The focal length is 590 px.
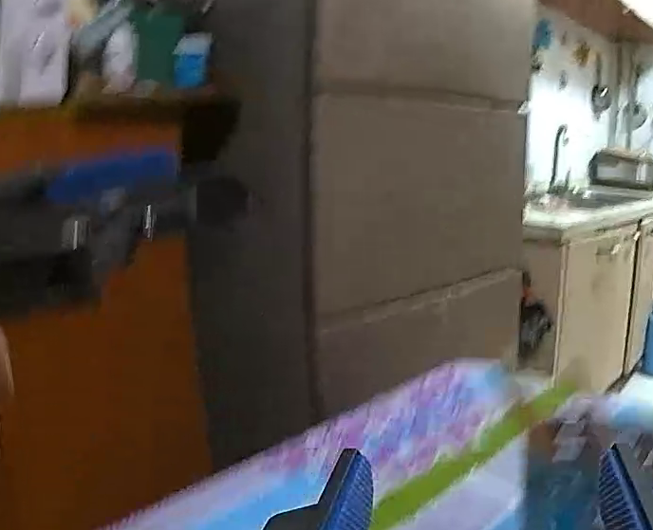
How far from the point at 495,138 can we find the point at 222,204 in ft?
3.206

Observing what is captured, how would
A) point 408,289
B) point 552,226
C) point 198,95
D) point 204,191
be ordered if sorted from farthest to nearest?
1. point 552,226
2. point 408,289
3. point 198,95
4. point 204,191

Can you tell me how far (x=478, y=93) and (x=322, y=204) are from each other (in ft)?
1.304

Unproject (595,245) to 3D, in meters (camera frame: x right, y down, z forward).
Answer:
(0.830, -0.070, 1.689)

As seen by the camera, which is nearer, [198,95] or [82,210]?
[82,210]

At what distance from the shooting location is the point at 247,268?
1007 millimetres

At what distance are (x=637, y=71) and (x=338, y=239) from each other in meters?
2.796

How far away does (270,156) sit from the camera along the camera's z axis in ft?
2.987

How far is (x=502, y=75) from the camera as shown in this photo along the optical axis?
105.4 cm

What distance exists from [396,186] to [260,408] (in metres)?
0.464

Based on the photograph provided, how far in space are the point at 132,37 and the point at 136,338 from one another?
1.563ft

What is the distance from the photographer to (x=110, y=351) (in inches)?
36.05

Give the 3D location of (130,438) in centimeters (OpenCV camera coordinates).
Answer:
(-35.4, 28.7, 95.4)

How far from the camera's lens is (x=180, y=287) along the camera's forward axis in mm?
995

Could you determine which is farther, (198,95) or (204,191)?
(198,95)

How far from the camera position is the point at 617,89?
9.470 feet

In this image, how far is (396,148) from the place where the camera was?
2.993ft

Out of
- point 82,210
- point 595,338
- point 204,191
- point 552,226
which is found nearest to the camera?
point 82,210

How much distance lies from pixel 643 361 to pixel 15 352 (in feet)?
8.037

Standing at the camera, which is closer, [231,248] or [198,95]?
[198,95]

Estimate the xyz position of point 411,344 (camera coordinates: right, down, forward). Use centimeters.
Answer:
(14.6, 13.8, 100.4)

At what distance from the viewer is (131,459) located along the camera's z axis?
0.956 m

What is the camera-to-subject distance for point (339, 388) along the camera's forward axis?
91.7 centimetres
